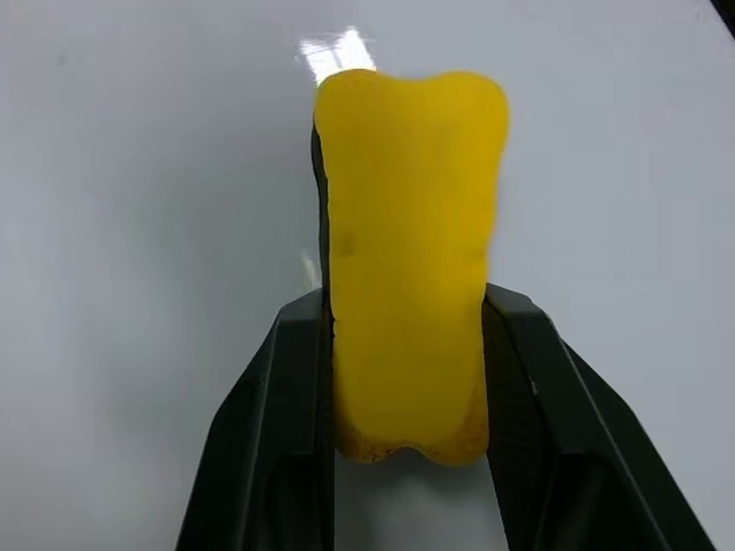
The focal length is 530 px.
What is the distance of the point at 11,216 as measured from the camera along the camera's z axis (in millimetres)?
117

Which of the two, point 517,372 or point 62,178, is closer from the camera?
point 517,372

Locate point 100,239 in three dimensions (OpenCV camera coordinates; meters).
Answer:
(-0.060, -0.008, 0.116)

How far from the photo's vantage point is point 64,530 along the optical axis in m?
0.109

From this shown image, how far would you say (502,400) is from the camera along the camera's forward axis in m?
0.080

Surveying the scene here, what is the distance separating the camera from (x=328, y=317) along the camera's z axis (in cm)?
8.8

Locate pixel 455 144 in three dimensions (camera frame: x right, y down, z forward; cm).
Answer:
(1.5, -2.3, 9.2)

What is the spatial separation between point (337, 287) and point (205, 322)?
1.63 inches

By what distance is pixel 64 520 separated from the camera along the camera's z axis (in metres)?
0.109

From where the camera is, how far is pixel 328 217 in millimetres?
94

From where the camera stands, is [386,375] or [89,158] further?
[89,158]

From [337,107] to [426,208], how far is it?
24 mm

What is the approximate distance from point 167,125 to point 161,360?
53 millimetres

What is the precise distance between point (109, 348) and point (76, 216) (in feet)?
0.102

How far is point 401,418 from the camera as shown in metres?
0.084

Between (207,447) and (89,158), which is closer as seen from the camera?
(207,447)

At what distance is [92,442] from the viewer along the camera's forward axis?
0.365 feet

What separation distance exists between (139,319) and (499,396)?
78mm

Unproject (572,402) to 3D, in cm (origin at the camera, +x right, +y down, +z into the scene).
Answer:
(2.6, 1.6, 6.8)

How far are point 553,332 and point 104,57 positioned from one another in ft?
0.378

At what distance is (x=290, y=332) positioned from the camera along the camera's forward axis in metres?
0.079
